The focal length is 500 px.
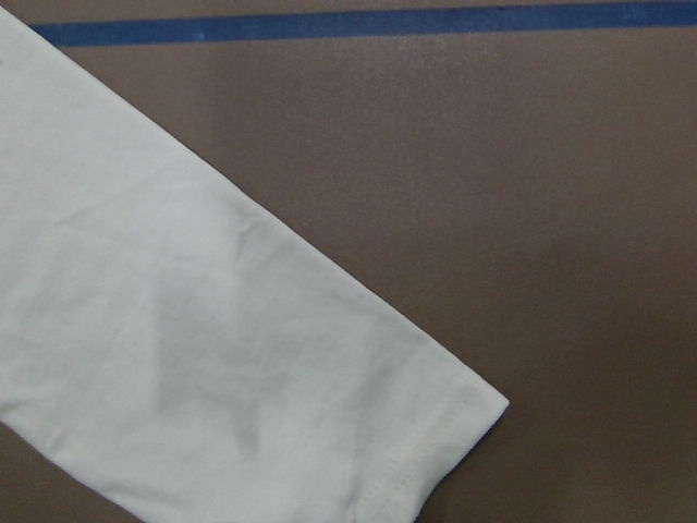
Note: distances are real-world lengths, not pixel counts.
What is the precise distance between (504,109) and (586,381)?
10.7 centimetres

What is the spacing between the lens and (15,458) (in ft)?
0.642

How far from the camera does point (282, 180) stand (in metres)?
0.197

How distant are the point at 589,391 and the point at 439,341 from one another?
58 millimetres

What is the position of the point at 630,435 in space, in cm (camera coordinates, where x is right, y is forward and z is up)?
(10.4, 18.6, -6.5)

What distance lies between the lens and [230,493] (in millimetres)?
189

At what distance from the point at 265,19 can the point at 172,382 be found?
14.7 centimetres

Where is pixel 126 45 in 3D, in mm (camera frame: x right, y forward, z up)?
(-90, 202, 86)

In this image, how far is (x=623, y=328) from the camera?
0.188 meters

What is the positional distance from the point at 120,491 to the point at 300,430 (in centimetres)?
7.2

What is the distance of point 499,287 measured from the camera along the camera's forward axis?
0.191 metres

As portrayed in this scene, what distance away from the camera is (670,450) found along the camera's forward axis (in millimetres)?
185

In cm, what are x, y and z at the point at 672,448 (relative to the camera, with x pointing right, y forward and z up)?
(11.9, 18.5, -7.0)

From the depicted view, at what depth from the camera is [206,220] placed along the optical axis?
19.7 centimetres

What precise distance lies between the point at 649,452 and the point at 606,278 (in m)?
0.066

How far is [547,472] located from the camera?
187 millimetres

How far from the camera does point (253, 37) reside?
19.9cm

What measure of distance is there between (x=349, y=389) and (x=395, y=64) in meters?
0.126
